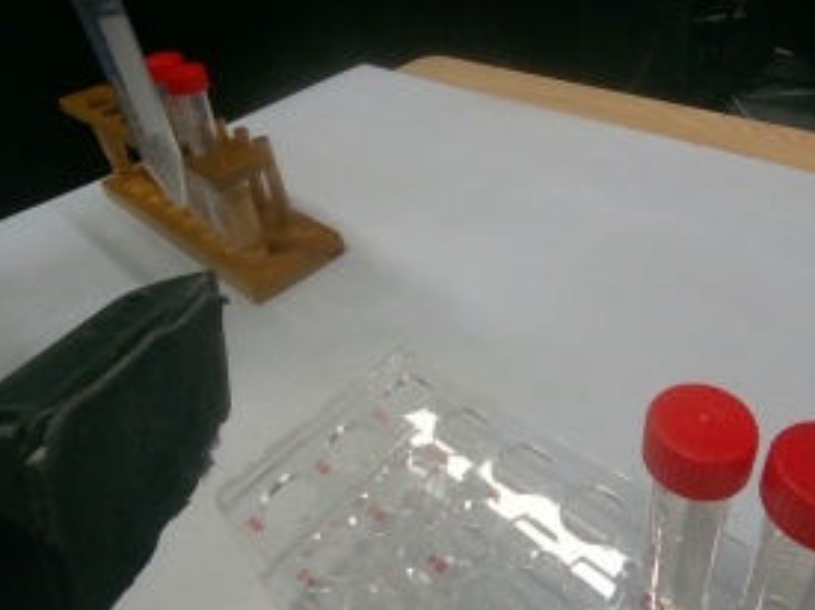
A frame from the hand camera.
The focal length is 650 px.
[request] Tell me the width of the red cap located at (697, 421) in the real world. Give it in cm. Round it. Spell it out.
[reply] Two centimetres.
